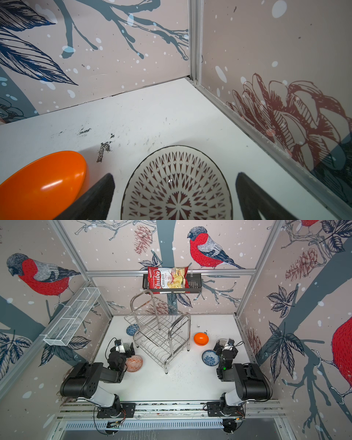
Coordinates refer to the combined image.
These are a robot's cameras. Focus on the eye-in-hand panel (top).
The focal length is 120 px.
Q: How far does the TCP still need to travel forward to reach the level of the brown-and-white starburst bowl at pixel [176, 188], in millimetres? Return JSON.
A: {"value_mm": 47}
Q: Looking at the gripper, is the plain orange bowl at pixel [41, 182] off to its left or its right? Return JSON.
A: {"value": "left"}
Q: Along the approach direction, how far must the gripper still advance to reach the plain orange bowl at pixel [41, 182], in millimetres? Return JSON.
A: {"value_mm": 53}
